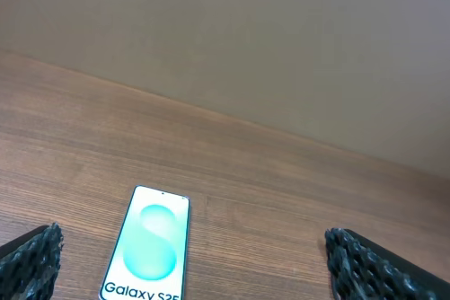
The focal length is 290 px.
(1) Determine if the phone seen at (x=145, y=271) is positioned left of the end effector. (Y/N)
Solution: Y
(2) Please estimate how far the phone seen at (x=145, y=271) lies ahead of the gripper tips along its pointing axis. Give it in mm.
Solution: Approx. 111 millimeters.
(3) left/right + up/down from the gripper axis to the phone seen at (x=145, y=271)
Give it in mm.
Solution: Left by 47 millimeters, then down by 149 millimeters.
